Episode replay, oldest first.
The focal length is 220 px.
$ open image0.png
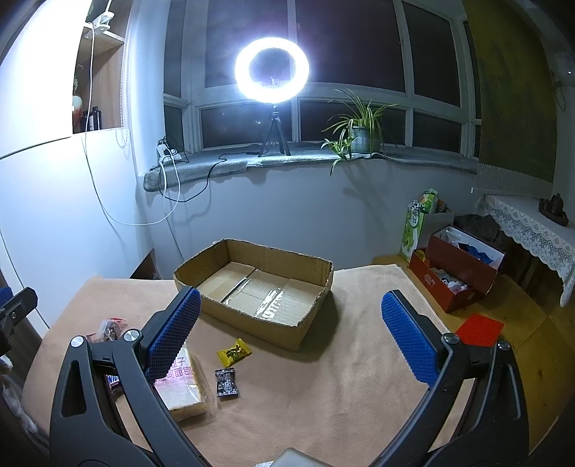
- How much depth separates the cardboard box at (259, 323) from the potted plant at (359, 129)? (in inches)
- 16.4 inches
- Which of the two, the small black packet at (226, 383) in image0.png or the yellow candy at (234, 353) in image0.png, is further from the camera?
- the yellow candy
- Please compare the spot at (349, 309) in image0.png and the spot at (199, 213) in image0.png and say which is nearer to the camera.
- the spot at (349, 309) in image0.png
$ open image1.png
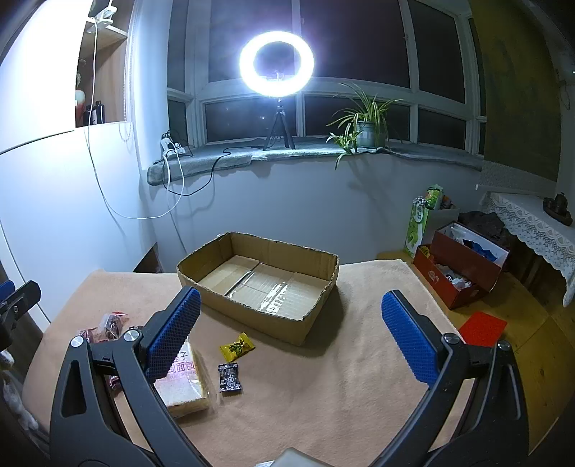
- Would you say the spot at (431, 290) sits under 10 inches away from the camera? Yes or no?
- no
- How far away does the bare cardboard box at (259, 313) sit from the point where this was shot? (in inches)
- 10.8 inches
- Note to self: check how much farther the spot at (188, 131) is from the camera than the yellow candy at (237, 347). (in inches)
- 40.1 inches
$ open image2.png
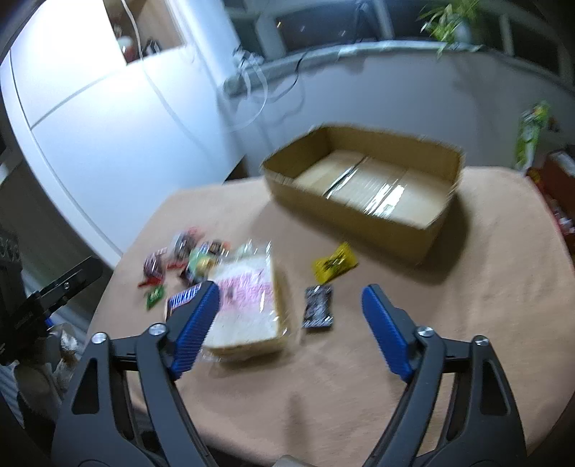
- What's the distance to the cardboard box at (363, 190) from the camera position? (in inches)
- 12.2 inches
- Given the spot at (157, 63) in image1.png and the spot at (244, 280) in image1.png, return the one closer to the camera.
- the spot at (244, 280) in image1.png
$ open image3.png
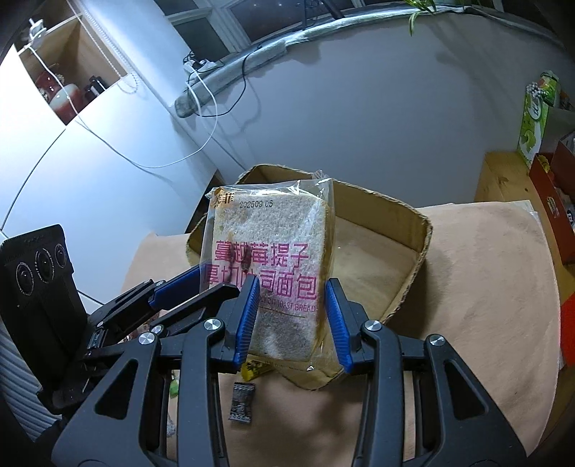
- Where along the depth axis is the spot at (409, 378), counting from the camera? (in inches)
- 5.7 inches
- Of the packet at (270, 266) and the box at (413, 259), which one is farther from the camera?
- the box
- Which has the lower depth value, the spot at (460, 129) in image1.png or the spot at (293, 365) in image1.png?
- the spot at (293, 365) in image1.png
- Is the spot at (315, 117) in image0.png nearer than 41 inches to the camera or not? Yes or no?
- no
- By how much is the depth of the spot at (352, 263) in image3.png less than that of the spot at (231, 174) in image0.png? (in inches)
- 20.6 inches
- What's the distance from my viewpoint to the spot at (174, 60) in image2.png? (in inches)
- 19.1 inches
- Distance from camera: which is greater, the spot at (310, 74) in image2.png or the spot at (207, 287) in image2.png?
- the spot at (310, 74) in image2.png
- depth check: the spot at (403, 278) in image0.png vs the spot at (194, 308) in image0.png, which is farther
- the spot at (403, 278) in image0.png
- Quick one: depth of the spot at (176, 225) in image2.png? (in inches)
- 16.2 inches
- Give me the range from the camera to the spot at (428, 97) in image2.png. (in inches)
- 19.7 inches
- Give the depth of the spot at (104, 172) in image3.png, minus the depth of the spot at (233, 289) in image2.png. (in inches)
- 8.2 inches
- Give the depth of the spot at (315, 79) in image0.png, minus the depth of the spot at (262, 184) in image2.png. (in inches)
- 34.3 inches
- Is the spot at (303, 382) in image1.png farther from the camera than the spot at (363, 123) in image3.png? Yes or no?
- no
